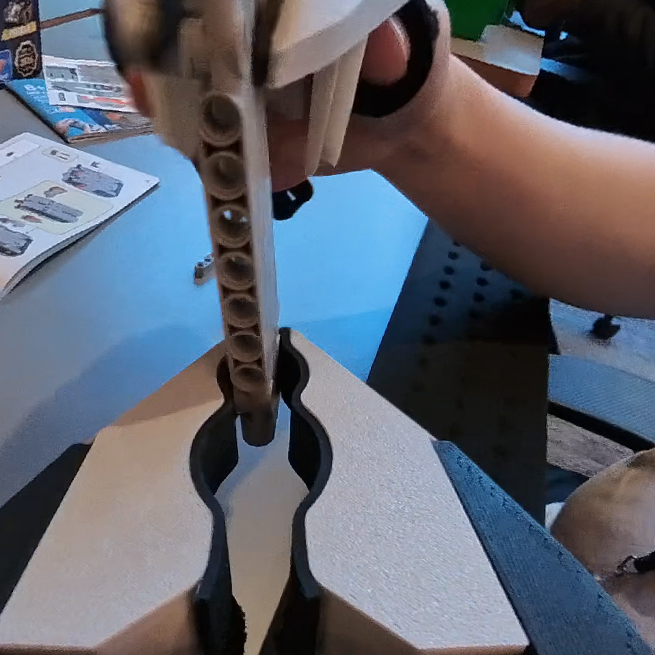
How far into the scene is the grey table at (38, 371), counting from the camera? A rough figure will do. Don't use digits. Answer: Two hundred seventy-one millimetres
How far into the scene is the surface at (485, 309), counting from the camera? A rough figure will do. Don't use digits. Answer: Three hundred seventy-eight millimetres
How far into the scene is the surface at (11, 50), counting from the camera? A rough figure will do. Don't use digits. Answer: Five hundred eleven millimetres
